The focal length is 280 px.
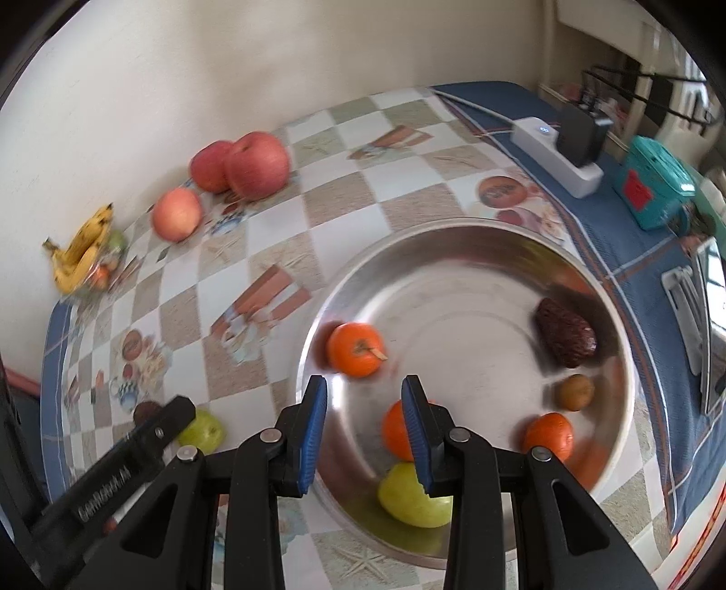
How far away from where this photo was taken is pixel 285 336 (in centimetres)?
21.7

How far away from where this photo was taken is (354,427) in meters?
0.180

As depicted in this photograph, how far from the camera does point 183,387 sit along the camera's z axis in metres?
0.222

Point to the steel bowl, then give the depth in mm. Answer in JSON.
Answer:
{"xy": [454, 227], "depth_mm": 187}

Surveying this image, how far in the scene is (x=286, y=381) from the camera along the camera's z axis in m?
0.204

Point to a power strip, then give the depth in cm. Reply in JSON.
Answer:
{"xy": [558, 154], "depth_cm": 20.3}

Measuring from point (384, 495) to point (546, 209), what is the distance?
0.852ft

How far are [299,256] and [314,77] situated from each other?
305 millimetres

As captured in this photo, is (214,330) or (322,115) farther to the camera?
(322,115)

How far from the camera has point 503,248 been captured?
18.5 centimetres

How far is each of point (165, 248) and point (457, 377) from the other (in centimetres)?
38.7

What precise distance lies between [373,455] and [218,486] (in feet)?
0.419

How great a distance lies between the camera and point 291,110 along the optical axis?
1.107 ft

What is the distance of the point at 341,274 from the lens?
19.0 cm

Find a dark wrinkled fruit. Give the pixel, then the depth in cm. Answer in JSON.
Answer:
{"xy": [565, 334], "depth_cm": 14.7}

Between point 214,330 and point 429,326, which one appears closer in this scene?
point 429,326

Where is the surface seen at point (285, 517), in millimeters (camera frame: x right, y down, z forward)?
(-58, 155, 162)

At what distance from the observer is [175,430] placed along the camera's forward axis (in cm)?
12.4

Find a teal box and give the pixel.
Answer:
(654, 189)

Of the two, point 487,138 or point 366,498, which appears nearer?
point 366,498

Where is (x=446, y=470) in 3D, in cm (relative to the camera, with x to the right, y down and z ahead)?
(2.4, 4.5, 6.7)

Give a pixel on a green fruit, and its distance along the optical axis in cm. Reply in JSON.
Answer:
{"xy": [413, 495], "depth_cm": 12.6}
